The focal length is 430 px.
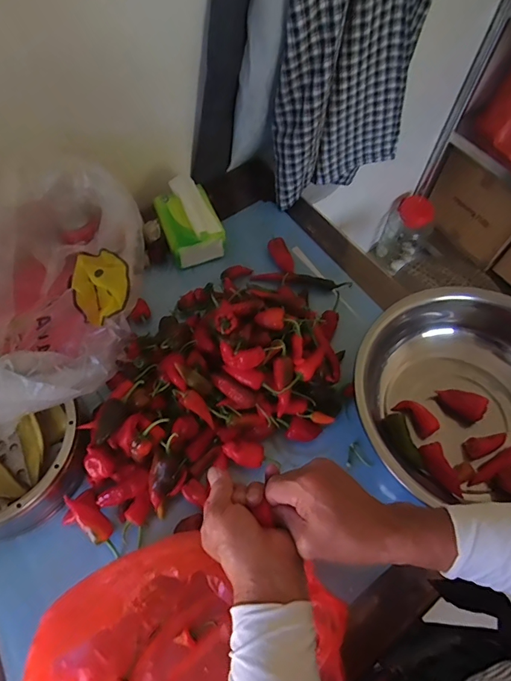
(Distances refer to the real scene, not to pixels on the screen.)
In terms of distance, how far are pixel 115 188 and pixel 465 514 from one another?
0.601 meters

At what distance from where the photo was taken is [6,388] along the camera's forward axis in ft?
1.603

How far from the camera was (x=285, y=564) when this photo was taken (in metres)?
0.367

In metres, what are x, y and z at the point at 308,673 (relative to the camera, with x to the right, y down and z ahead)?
(0.039, 0.247, 0.322)

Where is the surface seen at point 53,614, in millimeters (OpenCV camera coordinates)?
(-213, 289, 458)

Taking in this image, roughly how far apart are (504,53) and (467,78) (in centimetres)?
12.7

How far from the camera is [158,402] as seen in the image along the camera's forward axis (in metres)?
0.644

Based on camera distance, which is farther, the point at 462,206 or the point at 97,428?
the point at 462,206

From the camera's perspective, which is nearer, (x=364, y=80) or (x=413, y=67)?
(x=364, y=80)

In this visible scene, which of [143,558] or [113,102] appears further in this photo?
[113,102]

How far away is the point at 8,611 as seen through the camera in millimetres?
540

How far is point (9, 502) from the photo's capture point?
0.574 metres

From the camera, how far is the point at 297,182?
0.849 meters

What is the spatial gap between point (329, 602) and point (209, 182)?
83.3cm

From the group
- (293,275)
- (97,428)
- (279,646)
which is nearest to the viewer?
(279,646)

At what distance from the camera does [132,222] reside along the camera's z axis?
2.108ft

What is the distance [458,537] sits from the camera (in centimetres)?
35.0

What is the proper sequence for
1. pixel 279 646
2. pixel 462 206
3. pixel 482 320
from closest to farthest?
pixel 279 646 < pixel 482 320 < pixel 462 206

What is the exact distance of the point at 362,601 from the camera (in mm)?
578

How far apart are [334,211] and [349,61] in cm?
98.5

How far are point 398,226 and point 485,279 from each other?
562 millimetres

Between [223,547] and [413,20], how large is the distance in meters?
0.833

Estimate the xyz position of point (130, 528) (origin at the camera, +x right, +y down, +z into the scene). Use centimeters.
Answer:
(-16.6, 25.0, 57.8)
